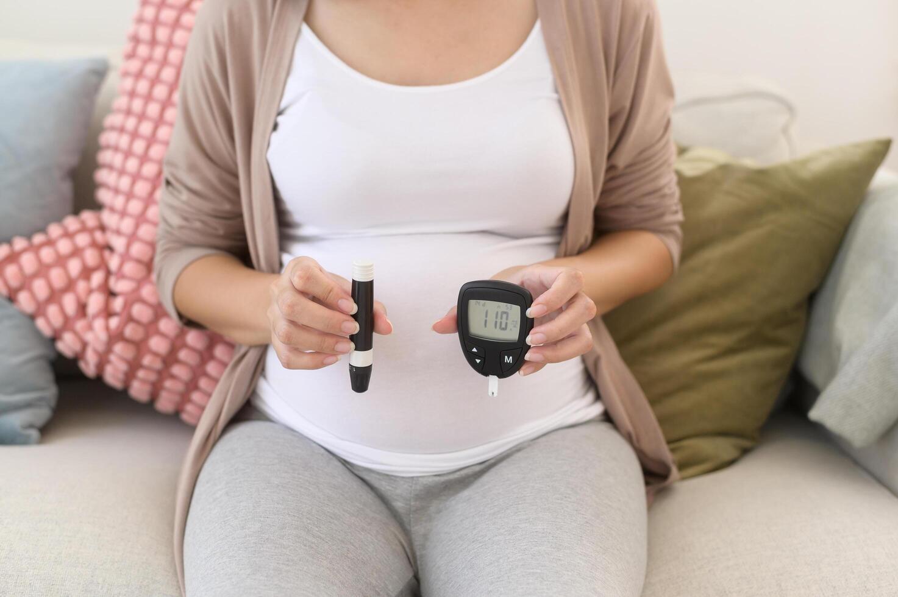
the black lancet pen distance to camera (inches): 36
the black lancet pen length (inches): 4
